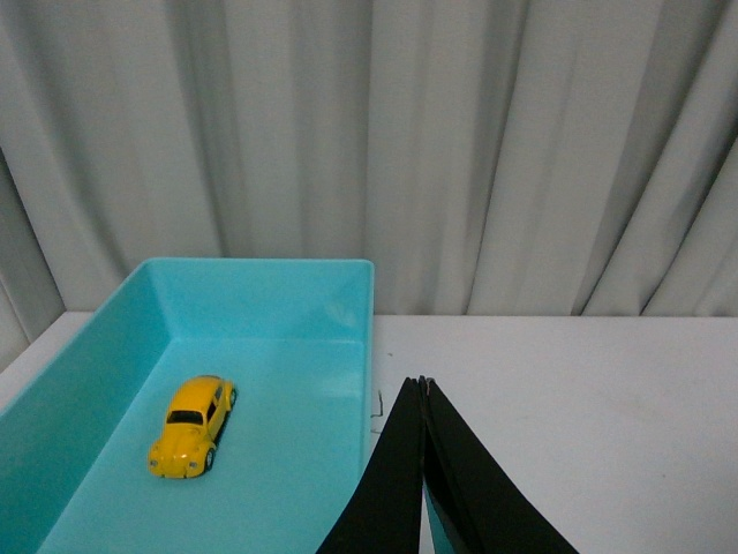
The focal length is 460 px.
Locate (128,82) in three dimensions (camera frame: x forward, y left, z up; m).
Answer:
(0.412, 0.217, 0.182)

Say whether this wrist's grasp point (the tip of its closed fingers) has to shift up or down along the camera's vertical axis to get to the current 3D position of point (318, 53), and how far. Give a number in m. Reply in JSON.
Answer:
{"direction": "up", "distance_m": 0.225}

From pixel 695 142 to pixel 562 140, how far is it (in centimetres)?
13.0

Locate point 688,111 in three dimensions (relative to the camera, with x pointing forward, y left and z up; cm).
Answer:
(42.1, -29.6, 15.9)

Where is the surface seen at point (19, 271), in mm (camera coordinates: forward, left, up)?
(499, 383, 13)

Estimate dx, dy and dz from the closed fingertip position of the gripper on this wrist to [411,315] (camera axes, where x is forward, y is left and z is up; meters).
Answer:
(0.474, -0.044, -0.018)

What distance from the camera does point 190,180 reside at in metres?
0.461

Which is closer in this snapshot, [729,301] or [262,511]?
[262,511]

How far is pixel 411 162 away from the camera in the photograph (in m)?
0.455

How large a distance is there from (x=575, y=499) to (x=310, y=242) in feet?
1.150

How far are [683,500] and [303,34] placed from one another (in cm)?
49.9

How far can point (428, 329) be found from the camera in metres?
0.551

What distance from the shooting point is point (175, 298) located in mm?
495

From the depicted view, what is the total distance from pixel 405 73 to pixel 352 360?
0.942 ft

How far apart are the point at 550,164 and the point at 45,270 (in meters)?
0.573

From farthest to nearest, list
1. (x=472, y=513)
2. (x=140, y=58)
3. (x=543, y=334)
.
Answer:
(x=543, y=334) → (x=140, y=58) → (x=472, y=513)

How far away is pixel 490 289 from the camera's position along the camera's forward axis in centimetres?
54.7

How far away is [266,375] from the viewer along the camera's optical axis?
472 millimetres

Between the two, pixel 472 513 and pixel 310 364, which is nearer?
pixel 472 513

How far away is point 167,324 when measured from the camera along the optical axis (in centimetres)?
50.9

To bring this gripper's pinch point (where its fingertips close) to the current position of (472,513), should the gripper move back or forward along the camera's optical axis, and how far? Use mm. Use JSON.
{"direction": "back", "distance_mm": 38}

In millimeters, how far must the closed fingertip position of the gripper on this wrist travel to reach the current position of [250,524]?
295

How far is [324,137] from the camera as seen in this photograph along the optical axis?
44.9 centimetres

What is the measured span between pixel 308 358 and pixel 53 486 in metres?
0.242

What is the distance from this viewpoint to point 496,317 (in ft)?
1.883

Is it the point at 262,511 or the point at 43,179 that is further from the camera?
the point at 43,179

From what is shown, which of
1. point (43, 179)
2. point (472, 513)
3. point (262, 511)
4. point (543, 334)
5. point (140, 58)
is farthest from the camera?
point (543, 334)
